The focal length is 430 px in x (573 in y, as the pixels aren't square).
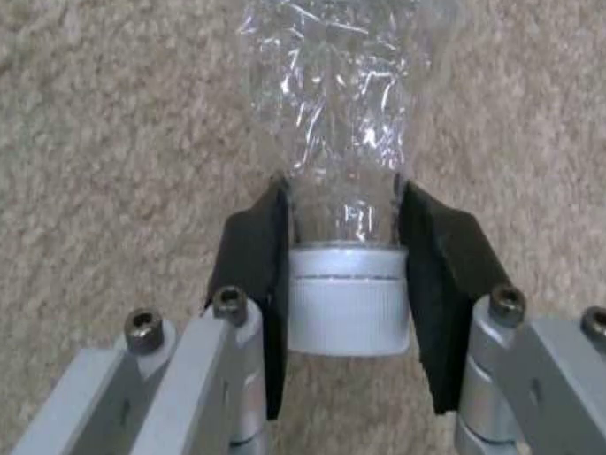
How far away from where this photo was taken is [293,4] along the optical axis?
125mm

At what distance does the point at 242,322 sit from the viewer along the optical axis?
0.08 meters

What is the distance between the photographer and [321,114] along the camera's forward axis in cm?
12.6

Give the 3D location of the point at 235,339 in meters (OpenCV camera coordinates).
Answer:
(-0.013, 0.015, 0.080)

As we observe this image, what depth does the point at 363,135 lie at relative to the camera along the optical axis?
12.4 centimetres

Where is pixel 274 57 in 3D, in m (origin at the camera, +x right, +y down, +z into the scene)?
(-0.009, -0.038, 0.126)

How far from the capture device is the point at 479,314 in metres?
0.09

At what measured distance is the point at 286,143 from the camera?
12.7 centimetres

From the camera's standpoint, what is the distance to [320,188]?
12.6 cm

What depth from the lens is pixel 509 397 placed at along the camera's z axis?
0.08 m

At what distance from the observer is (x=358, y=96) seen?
12.4cm

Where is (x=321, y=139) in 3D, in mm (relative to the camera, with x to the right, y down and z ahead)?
(5, -19, 126)
